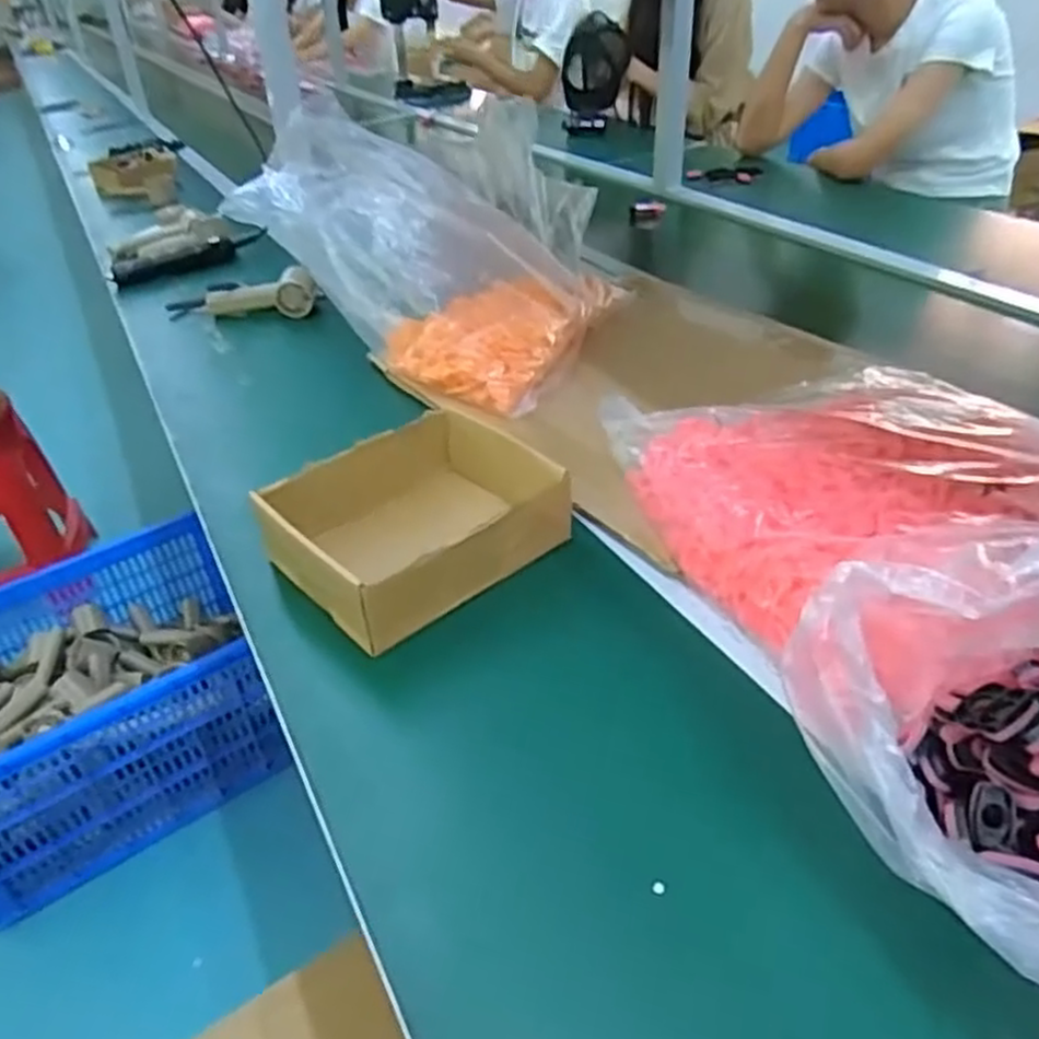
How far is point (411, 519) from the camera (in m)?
0.648
